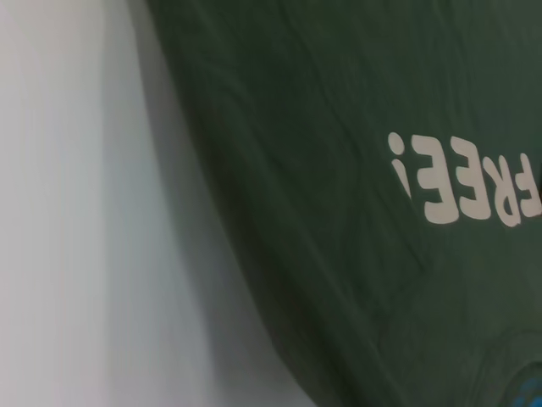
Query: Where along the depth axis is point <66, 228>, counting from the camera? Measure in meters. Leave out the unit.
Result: 0.169
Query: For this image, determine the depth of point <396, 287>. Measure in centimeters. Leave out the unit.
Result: 25.9
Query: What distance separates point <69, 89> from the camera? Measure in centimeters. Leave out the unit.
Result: 18.1
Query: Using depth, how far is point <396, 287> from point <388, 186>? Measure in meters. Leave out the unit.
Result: 0.053
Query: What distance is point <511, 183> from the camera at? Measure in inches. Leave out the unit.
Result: 14.4
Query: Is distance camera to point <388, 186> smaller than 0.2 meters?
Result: No
